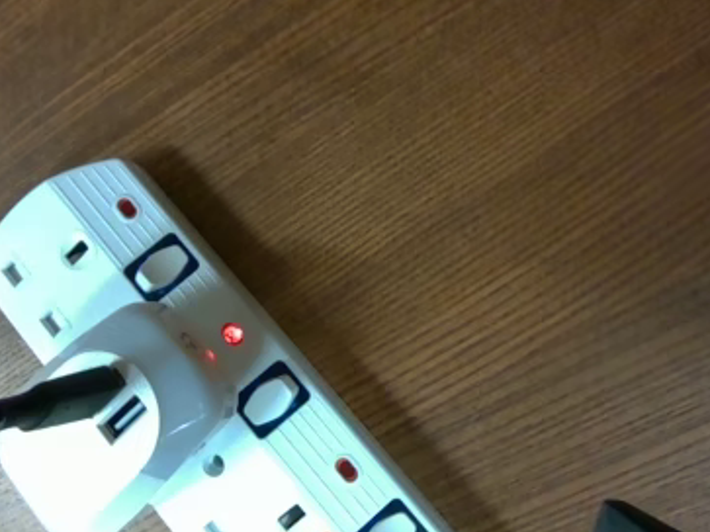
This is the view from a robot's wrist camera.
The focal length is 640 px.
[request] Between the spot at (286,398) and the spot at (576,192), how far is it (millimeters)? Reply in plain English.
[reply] Between the spot at (576,192) and the spot at (286,398), the distance is 108 millimeters.
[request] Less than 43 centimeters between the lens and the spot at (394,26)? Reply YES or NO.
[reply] YES
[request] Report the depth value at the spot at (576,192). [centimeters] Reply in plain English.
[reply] The spot at (576,192) sits 20.2 centimeters from the camera.
